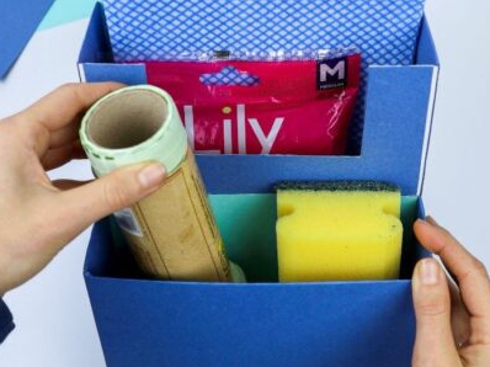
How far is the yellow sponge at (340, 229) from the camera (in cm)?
50.4
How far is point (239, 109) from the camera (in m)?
0.54
